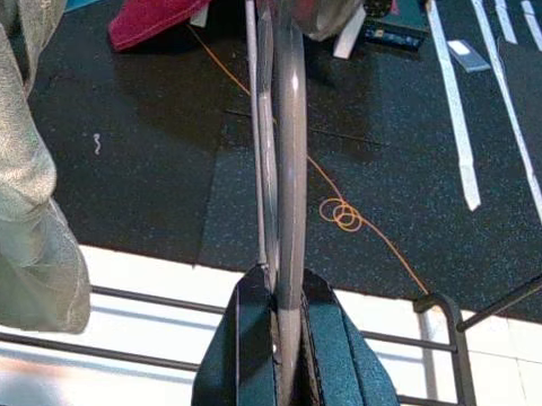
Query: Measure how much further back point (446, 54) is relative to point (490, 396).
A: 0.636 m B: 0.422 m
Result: A
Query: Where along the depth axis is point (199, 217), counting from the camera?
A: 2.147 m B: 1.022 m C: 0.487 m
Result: B
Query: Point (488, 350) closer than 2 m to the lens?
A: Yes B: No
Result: A
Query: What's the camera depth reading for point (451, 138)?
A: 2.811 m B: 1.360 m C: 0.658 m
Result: B
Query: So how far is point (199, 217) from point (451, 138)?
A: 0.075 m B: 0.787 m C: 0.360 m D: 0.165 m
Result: B
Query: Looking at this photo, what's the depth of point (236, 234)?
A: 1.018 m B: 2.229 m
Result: A
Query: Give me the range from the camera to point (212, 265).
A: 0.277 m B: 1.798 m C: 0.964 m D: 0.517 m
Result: C
